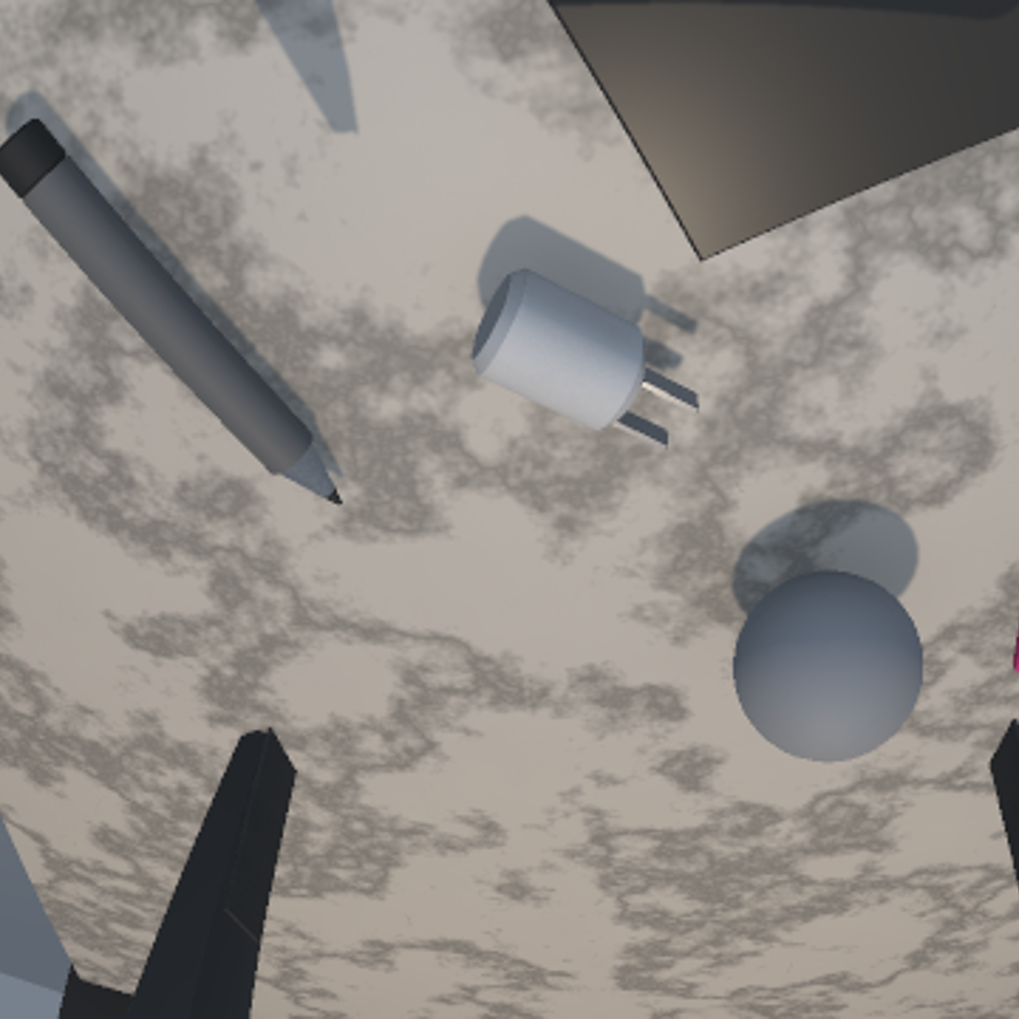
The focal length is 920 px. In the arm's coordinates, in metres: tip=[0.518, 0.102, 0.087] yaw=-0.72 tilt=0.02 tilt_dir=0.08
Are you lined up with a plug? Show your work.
Plug: pixel (570, 358)
Spot straight below the gripper: (633, 381)
Error right in the picture: about -0.013 m
Error up in the picture: about 0.007 m
Picture right, in the arm's axes = (cos(yaw), sin(yaw)) = (cos(-0.72), sin(-0.72)) = (0.752, -0.659)
Picture up, in the arm's axes = (-sin(yaw), cos(yaw)) = (0.659, 0.752)
Move = error right * picture right + error up * picture up = -0.013 * (0.752, -0.659) + 0.007 * (0.659, 0.752) = (-0.005, 0.014) m
Goal = tip + move = (0.518, 0.102) + (-0.005, 0.014) = (0.513, 0.116) m
Length of the move = sqrt((-0.005)^2 + 0.014^2) = 0.015 m
Lined up (within 0.02 m)? 0.015 < 0.02, so yes
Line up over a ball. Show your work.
Ball: pixel (827, 666)
Spot straight below the gripper: (633, 381)
Error right in the picture: about 0.050 m
Error up in the picture: about -0.078 m
Picture right, in the arm's axes = (cos(yaw), sin(yaw)) = (cos(-0.72), sin(-0.72)) = (0.752, -0.659)
Picture up, in the arm's axes = (-sin(yaw), cos(yaw)) = (0.659, 0.752)
Move = error right * picture right + error up * picture up = 0.050 * (0.752, -0.659) + (-0.078) * (0.659, 0.752) = (-0.014, -0.092) m
Goal = tip + move = (0.518, 0.102) + (-0.014, -0.092) = (0.504, 0.010) m
Length of the move = sqrt((-0.014)^2 + (-0.092)^2) = 0.093 m
Lined up before the move (within 0.02 m)? 0.093 >= 0.02, so no
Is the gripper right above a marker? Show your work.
Marker: pixel (157, 307)
Spot straight below the gripper: (633, 381)
Error right in the picture: about -0.113 m
Error up in the picture: about 0.019 m
Picture right, in the arm's axes = (cos(yaw), sin(yaw)) = (cos(-0.72), sin(-0.72)) = (0.752, -0.659)
Picture up, in the arm's axes = (-sin(yaw), cos(yaw)) = (0.659, 0.752)
Move = error right * picture right + error up * picture up = -0.113 * (0.752, -0.659) + 0.019 * (0.659, 0.752) = (-0.072, 0.089) m
Goal = tip + move = (0.518, 0.102) + (-0.072, 0.089) = (0.446, 0.191) m
Length of the move = sqrt((-0.072)^2 + 0.089^2) = 0.114 m
Lined up (within 0.02 m)? 0.114 >= 0.02, so no
